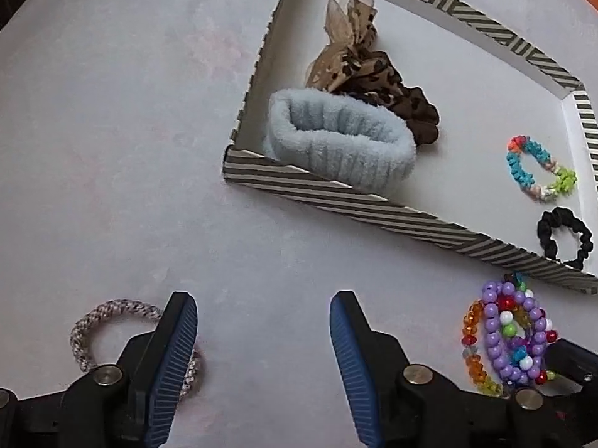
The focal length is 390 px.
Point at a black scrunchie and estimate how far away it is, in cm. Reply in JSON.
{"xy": [559, 216], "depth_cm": 24.3}
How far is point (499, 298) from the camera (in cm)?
21.1
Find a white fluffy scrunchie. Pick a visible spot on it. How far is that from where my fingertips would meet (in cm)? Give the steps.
Where the fingertips would meet: pixel (263, 302), depth ≈ 13.1 cm
White fluffy scrunchie: pixel (353, 142), depth ≈ 18.3 cm
Forward = object depth - fingertip depth = 18.3 - 13.1 = 5.2 cm
Right of the fingertips ≈ 4.3 cm
Down from the fingertips ≈ -6.4 cm
Distance = sqrt(forward^2 + right^2 + down^2) = sqrt(5.2^2 + 4.3^2 + (-6.4)^2) = 9.3 cm
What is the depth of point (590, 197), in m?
0.270
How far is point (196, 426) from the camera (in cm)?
16.3
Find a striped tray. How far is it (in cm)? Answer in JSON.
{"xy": [249, 168], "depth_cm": 19.3}
